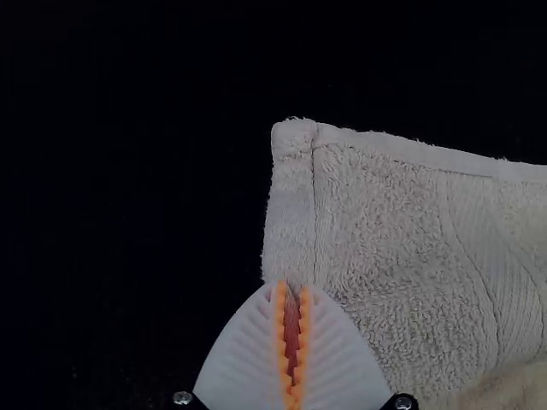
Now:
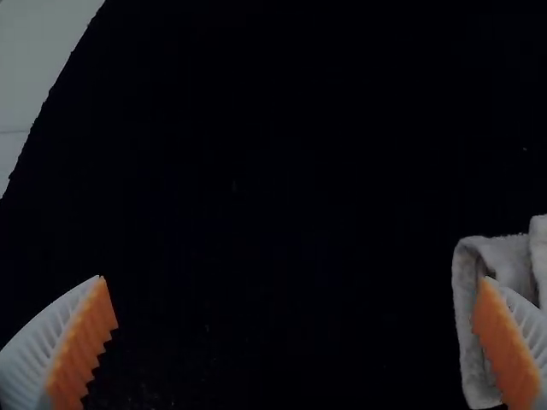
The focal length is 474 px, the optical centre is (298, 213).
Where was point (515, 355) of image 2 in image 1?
on the gripper
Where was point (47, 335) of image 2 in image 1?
on the gripper
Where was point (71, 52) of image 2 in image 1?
out of view
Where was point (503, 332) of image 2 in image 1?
on the gripper
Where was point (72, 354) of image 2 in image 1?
on the gripper
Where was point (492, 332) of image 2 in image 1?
on the gripper
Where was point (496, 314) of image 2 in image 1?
on the gripper
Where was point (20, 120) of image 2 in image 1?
out of view
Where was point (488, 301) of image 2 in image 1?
on the gripper
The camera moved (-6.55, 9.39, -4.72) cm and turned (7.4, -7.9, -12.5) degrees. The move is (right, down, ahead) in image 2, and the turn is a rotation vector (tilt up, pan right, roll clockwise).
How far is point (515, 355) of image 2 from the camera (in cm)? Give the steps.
Same point in image 1: it moves with the camera, so can't triangulate
Depth by eye ≈ 9.7 cm
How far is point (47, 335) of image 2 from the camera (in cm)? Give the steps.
Same point in image 1: it moves with the camera, so can't triangulate
Depth by eye ≈ 9.9 cm
